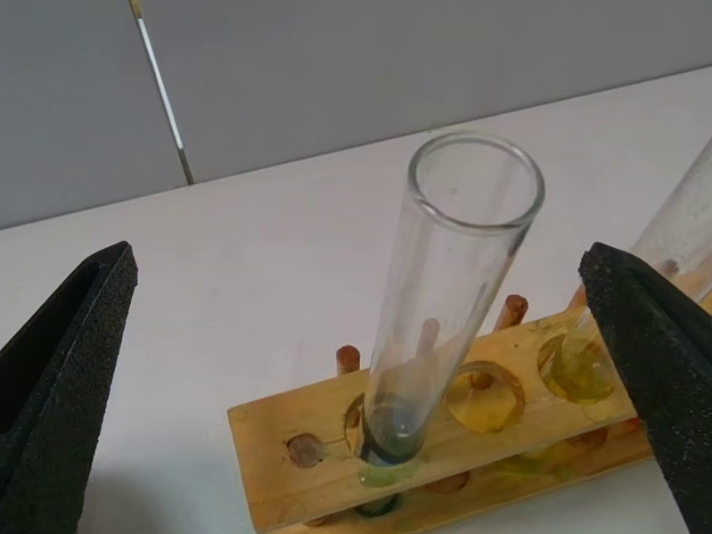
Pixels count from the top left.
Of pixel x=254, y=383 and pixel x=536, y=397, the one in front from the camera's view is pixel x=536, y=397.
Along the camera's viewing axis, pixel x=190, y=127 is 31.2 centimeters out.
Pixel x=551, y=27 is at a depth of 34.5 centimeters.
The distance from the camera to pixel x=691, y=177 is 11.6 centimeters.
